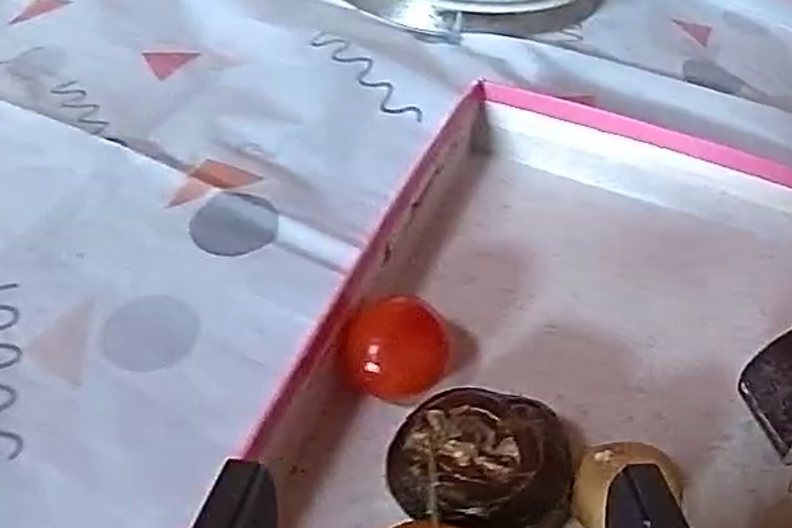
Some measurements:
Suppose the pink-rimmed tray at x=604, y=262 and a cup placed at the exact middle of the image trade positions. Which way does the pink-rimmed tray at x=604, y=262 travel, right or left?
Left.

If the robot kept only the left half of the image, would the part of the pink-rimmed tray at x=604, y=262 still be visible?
No.

